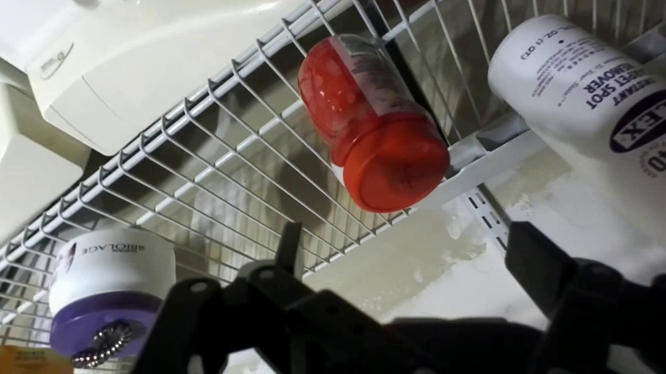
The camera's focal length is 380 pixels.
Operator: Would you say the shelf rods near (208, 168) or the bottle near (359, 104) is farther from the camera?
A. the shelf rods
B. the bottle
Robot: A. the shelf rods
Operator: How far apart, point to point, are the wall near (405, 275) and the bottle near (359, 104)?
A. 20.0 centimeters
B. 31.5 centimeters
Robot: B. 31.5 centimeters
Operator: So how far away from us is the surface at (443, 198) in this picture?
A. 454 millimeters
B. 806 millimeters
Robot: A. 454 millimeters
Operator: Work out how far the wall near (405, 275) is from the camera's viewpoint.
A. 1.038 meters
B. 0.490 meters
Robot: B. 0.490 meters
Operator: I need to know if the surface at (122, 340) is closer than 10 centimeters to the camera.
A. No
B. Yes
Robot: A. No
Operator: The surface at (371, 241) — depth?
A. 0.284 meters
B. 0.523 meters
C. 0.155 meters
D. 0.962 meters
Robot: B. 0.523 meters
